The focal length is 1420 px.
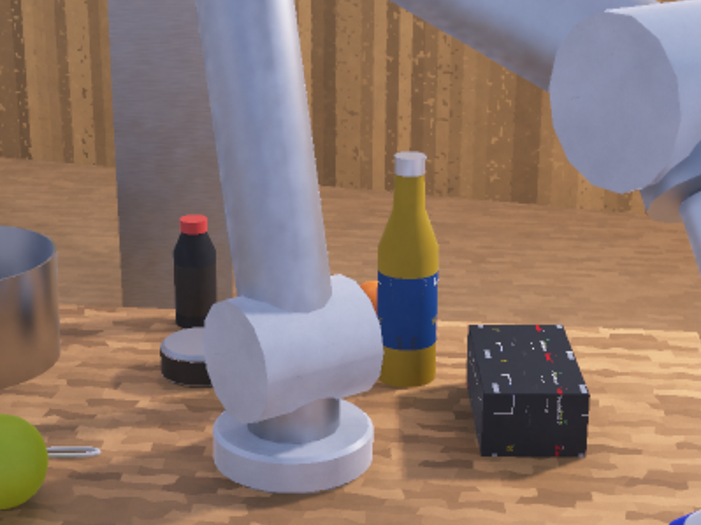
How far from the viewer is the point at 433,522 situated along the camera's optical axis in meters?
1.166

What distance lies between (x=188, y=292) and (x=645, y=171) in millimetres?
801

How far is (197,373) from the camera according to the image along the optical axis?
1403mm

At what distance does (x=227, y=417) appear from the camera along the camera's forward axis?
4.166ft

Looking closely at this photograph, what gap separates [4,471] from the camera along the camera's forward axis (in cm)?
114.0

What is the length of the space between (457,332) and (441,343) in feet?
0.118

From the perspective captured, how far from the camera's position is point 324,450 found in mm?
1209

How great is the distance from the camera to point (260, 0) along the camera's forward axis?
3.793ft

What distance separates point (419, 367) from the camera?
4.641ft

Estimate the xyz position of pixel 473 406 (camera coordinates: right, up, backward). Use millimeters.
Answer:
(117, -137, -1351)

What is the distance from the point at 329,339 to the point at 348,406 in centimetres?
12.1

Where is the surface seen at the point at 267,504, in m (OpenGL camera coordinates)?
(-0.069, -0.203, -1.191)

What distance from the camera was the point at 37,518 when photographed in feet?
3.820

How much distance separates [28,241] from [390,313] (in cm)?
41.2

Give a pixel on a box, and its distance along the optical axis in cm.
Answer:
(526,392), 125.9 cm
